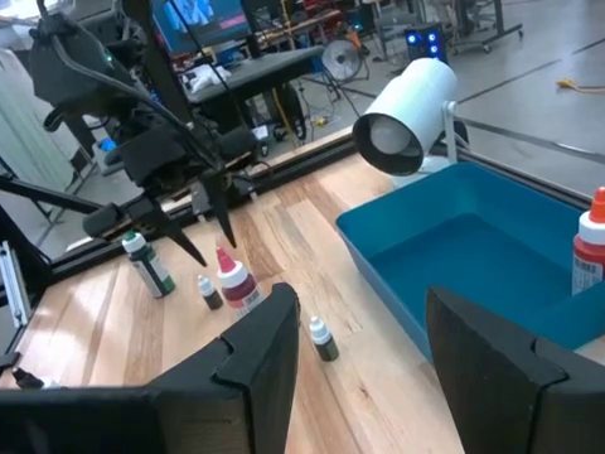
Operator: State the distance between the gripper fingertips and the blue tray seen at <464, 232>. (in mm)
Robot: 428 mm
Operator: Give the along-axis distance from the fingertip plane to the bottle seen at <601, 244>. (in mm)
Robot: 185 mm
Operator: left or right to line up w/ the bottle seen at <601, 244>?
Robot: right
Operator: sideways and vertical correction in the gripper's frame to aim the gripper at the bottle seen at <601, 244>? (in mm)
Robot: right by 196 mm; down by 61 mm
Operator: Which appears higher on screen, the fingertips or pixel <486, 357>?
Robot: the fingertips
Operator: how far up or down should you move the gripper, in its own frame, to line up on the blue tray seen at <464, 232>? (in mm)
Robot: down by 126 mm
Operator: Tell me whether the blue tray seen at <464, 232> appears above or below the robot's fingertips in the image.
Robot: above
